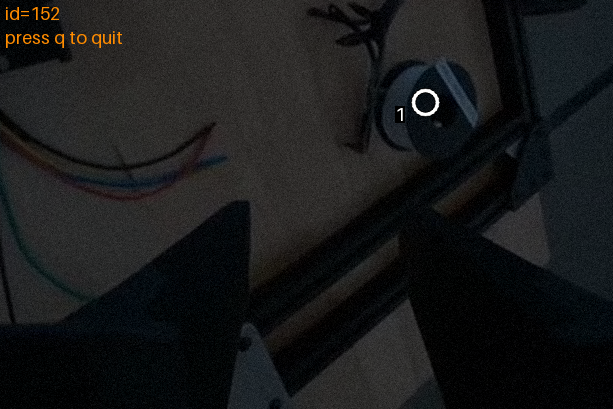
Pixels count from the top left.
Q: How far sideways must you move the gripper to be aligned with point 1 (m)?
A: Right by 0.091 m.
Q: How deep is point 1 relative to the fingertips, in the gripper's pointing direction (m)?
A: 0.226 m.
